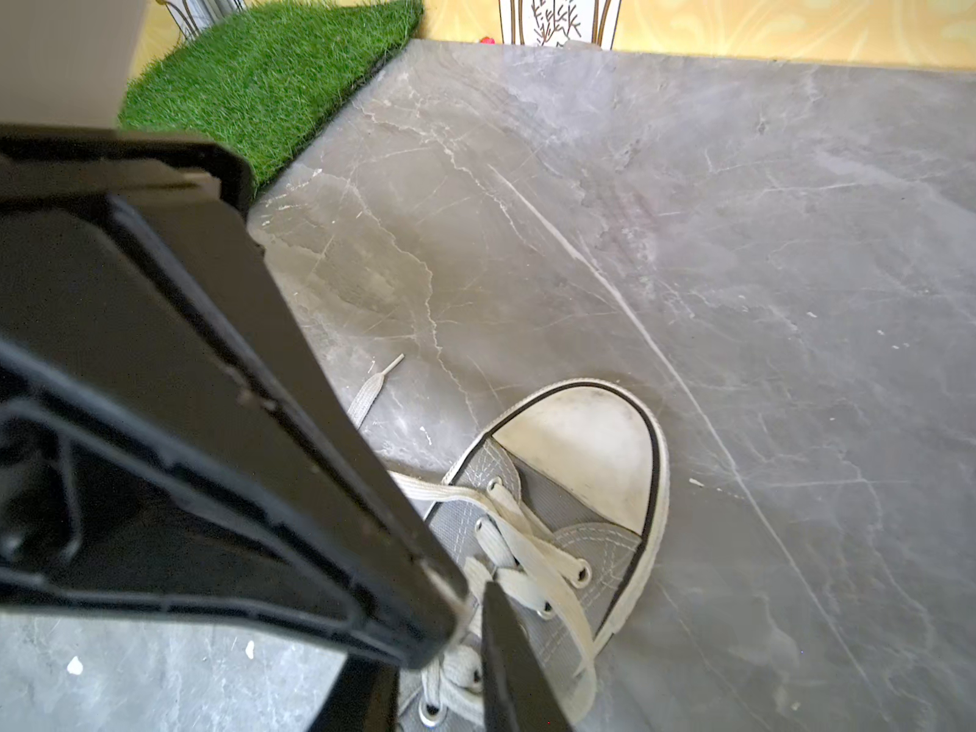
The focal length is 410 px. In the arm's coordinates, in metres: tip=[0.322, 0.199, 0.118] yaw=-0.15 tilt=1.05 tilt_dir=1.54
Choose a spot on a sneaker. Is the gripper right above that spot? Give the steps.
Sneaker: at (548, 514)
Where the gripper would land: (434, 602)
Error right in the picture ≈ 0.031 m
Error up in the picture ≈ 0.035 m
Picture right, in the arm's axes = (cos(yaw), sin(yaw)) = (cos(-0.15), sin(-0.15)) = (0.989, -0.149)
Picture up, in the arm's axes = (-sin(yaw), cos(yaw)) = (0.149, 0.989)
Move = error right × picture right + error up × picture up = 0.031 × (0.989, -0.149) + 0.035 × (0.149, 0.989) = (0.036, 0.030) m
New position = tip + move = (0.322, 0.199) + (0.036, 0.030) = (0.358, 0.229) m
Distance to move = √(0.036² + 0.030²) = 0.047 m
Lined up (within 0.02 m)? 0.047 ≥ 0.02, so no
